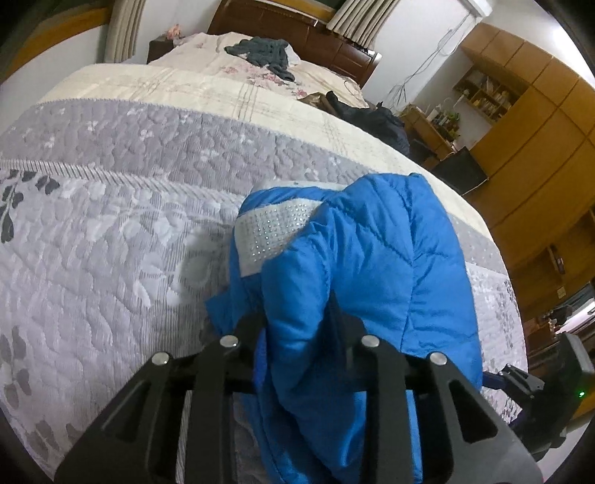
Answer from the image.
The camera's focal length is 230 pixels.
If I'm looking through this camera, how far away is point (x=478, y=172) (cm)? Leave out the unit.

141.5

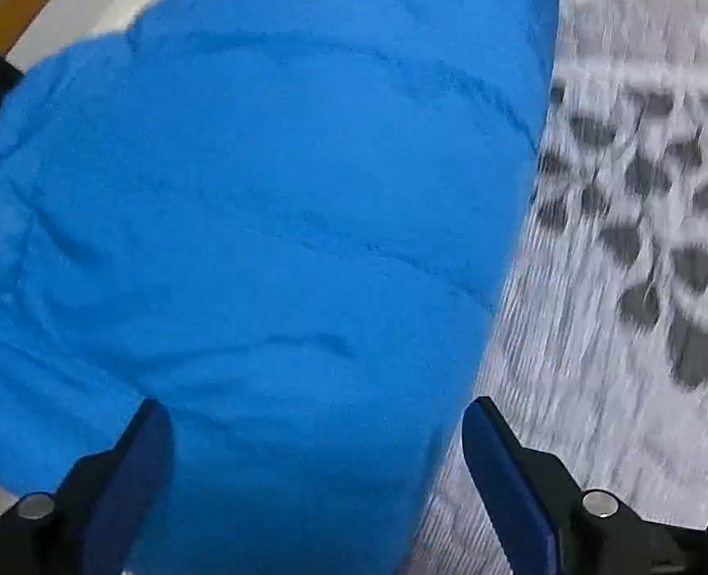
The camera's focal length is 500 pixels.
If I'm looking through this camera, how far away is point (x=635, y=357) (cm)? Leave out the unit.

17.1

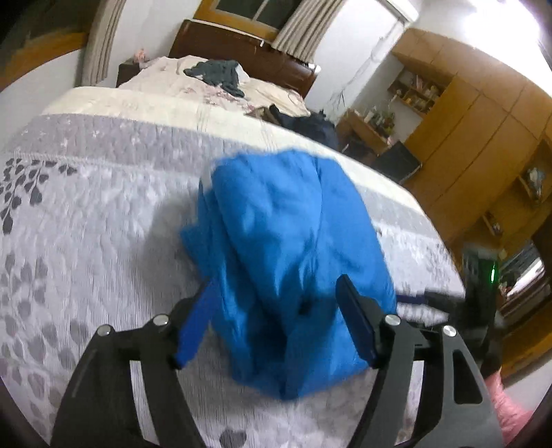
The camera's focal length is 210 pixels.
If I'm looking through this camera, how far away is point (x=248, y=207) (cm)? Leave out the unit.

15.5

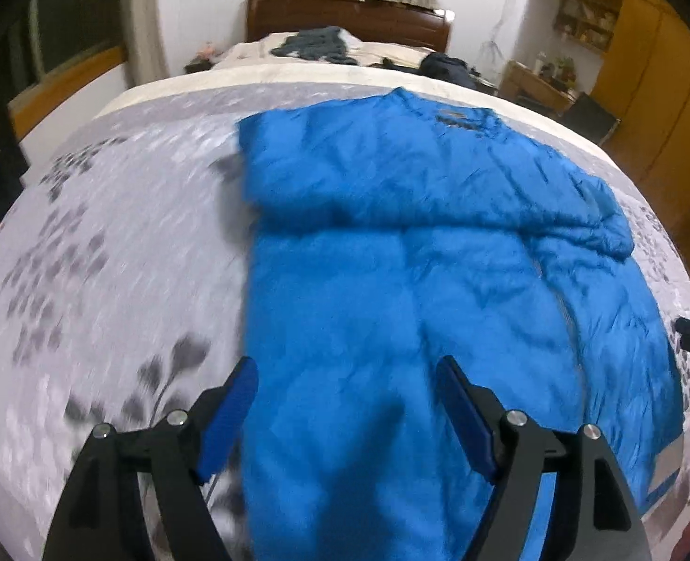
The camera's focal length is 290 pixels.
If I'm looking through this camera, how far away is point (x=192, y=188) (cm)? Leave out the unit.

23.5

